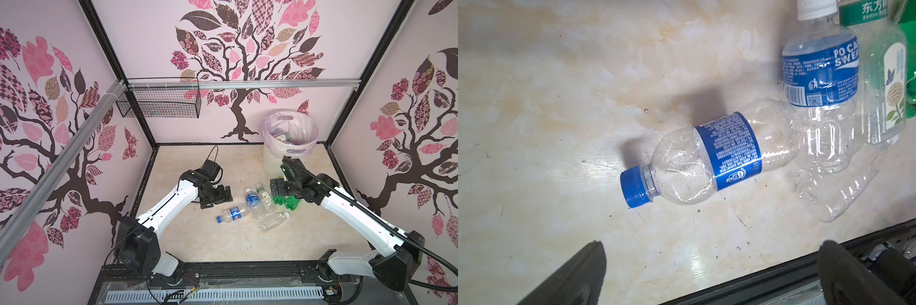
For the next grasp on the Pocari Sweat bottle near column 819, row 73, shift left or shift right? right
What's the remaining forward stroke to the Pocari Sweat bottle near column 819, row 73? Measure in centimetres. 12.6 cm
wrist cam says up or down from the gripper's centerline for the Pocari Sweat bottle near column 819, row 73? up
